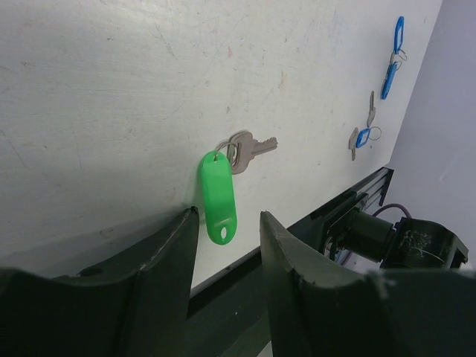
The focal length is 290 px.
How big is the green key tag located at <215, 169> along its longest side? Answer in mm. Approximately 49 millimeters.
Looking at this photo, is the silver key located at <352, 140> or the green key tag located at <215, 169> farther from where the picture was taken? The silver key is deeper.
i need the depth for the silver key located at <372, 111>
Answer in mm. I'd estimate 371 millimeters.
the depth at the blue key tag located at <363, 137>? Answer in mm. It's roughly 373 millimeters from the lens.
